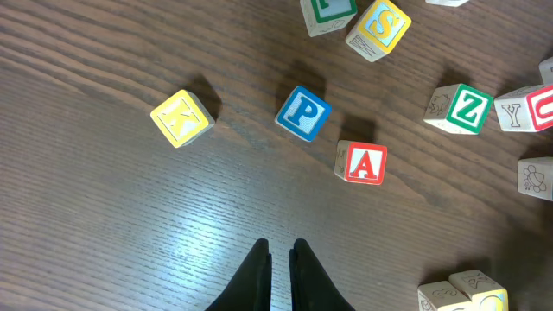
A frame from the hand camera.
camera-to-surface at [137, 53] distance:
215 mm.
Euclidean distance the surface at [530, 22] to the surface at [213, 34]:
263 mm.
the surface at [124, 53] range from camera:
214 mm.
measured distance the surface at [124, 53] to the surface at [200, 241]:
161 mm.
range the surface at [137, 53] to the surface at [320, 217]:
197 mm.
